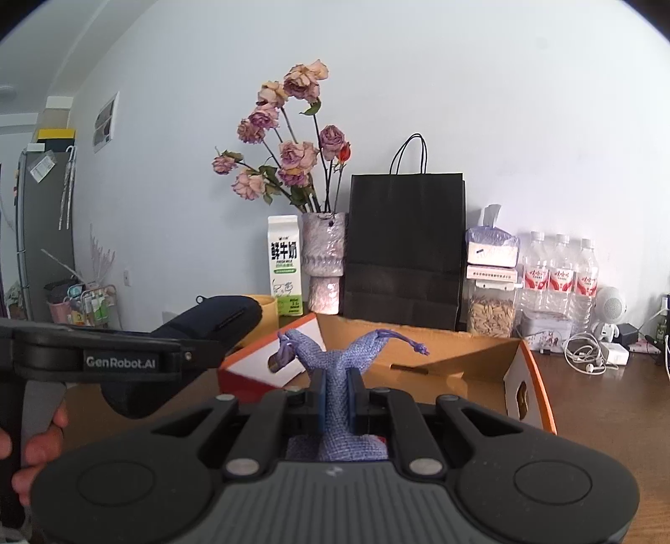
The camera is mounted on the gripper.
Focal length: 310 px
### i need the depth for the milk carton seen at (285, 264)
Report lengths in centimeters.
70.1

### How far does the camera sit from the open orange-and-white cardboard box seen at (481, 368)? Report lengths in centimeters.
41.0

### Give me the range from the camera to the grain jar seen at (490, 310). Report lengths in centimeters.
55.2

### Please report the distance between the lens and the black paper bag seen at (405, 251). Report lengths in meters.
0.624

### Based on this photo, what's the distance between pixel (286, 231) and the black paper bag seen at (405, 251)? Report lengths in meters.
0.271

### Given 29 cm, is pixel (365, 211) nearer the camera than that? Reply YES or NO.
NO

